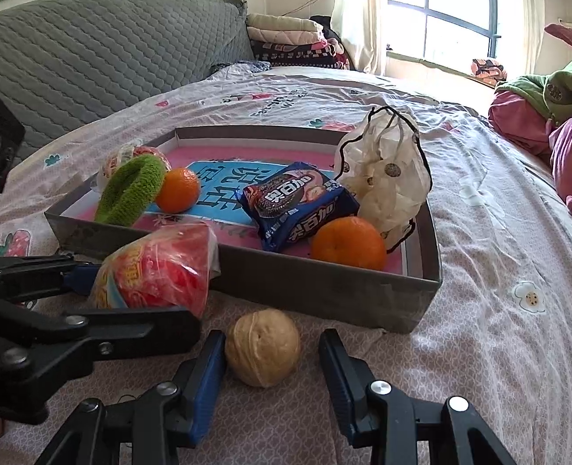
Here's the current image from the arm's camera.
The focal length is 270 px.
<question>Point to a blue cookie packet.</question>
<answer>(295, 206)</answer>
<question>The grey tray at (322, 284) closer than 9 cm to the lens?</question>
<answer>No.</answer>
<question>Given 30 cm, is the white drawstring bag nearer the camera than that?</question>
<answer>Yes.</answer>
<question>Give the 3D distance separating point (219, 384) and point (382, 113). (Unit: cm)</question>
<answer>Approx. 17.9 cm.</answer>
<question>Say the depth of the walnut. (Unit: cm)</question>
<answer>Approx. 9.5 cm.</answer>
